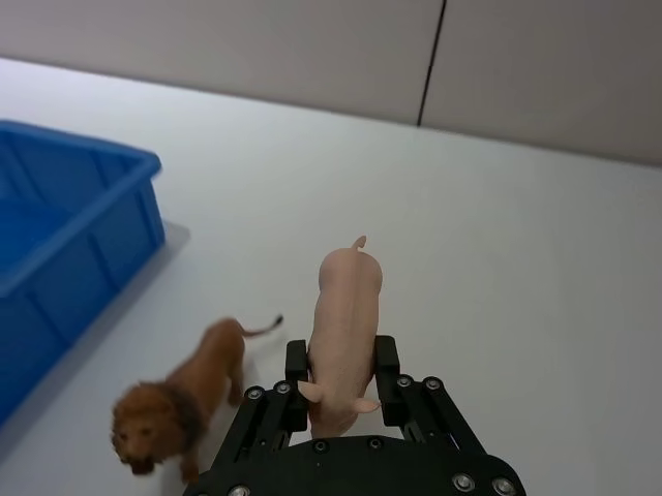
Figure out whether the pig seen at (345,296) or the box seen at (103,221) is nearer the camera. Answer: the pig
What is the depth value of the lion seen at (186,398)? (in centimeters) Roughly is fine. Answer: 16 cm
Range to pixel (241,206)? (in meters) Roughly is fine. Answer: 0.36 m
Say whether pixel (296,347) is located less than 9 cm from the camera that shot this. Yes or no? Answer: no
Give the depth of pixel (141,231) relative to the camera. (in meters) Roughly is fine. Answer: 0.28 m
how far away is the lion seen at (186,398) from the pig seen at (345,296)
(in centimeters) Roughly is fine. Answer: 8 cm
